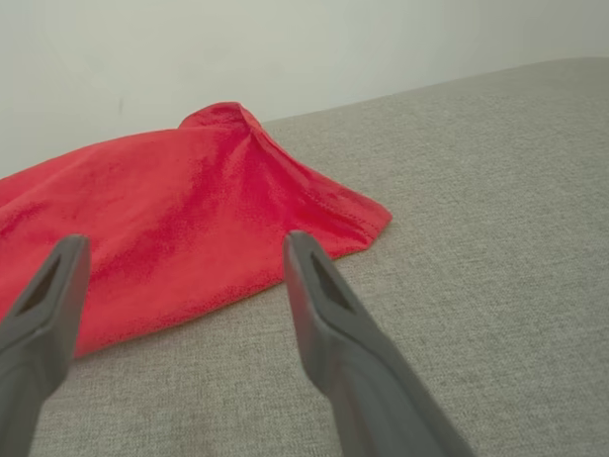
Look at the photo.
- Could you estimate how far the garment at (x=12, y=253) is from the camera? Reply in plain English.
- Maybe 21.5 centimetres.
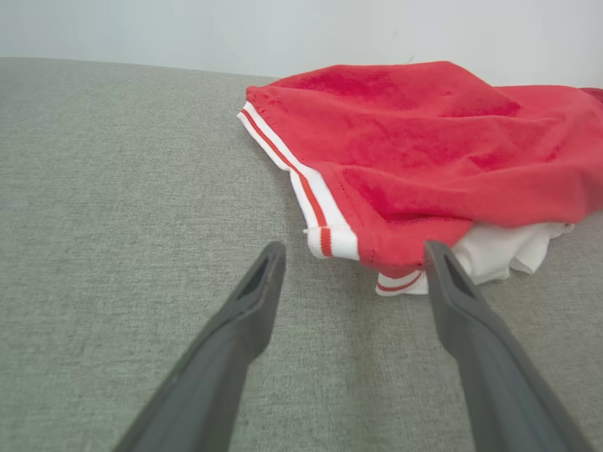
- Could you estimate how far the garment at (x=463, y=148) is from the camera? Reply in plain English.
- Maybe 21.2 centimetres.
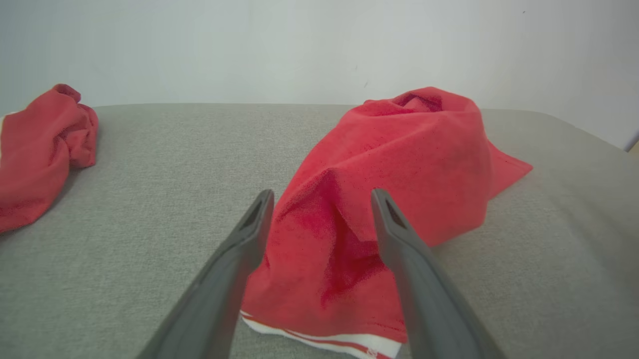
- Could you estimate how far the garment at (x=399, y=160) is from the camera? Reply in plain English.
- Maybe 14.1 centimetres.
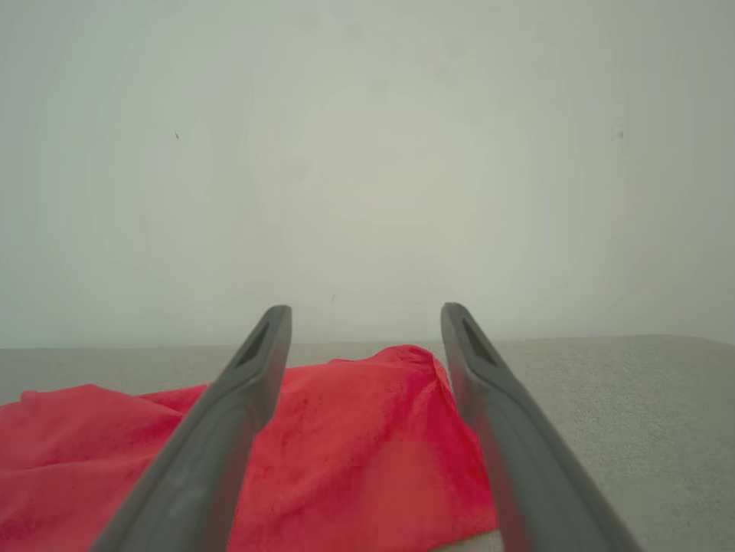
- Could you estimate how far point (x=406, y=481) is from the camera? Reply in plain English.
- Maybe 22.0 centimetres.
